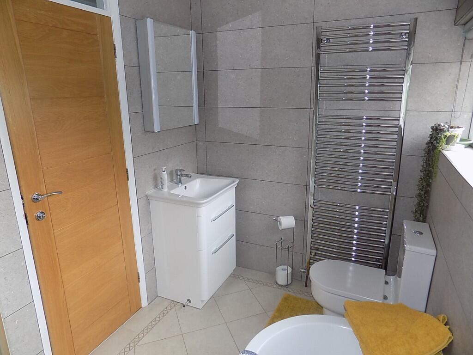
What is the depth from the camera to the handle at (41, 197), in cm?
155.7
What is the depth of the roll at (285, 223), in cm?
249.7
